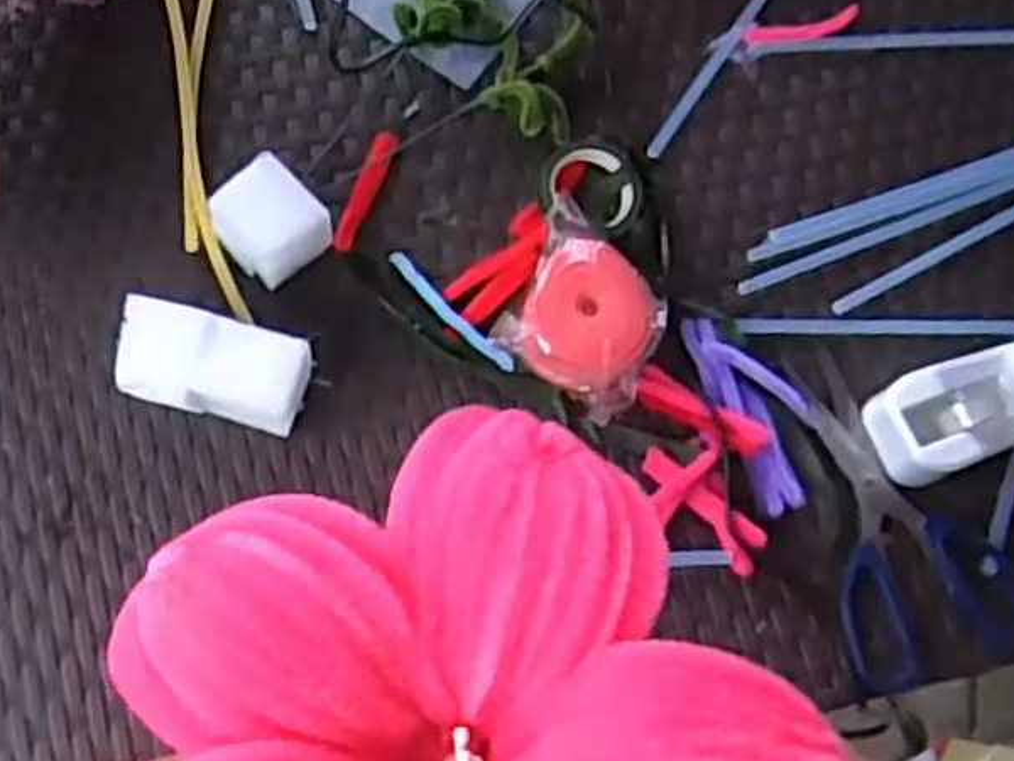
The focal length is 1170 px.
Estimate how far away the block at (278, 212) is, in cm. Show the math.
Edge pixels: (231, 176), (308, 265)
True size ≈ 6.6 cm
Size in pixels = sqrt((308 - 231)^2 + (265 - 176)^2) = 118 px
Distance = focal length * true size / size in pixels = 1170 * 6.6 / 118 = 65.4 cm
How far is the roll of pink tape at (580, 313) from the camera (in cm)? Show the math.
Edge pixels: (557, 206), (606, 419)
True size ≈ 12.0 cm
Size in pixels = sqrt((606 - 557)^2 + (419 - 206)^2) = 219 px
Distance = focal length * true size / size in pixels = 1170 * 12.0 / 219 = 64.1 cm
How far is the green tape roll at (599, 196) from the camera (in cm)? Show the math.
Edge pixels: (541, 190), (644, 190)
True size ≈ 5.9 cm
Size in pixels = 644 - 541 = 103 px
Distance = focal length * true size / size in pixels = 1170 * 5.9 / 103 = 67.0 cm
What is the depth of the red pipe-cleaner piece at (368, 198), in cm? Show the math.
Edge pixels: (390, 132), (339, 252)
True size ≈ 7.6 cm
Size in pixels = sqrt((390 - 339)^2 + (252 - 132)^2) = 130 px
Distance = focal length * true size / size in pixels = 1170 * 7.6 / 130 = 68.4 cm
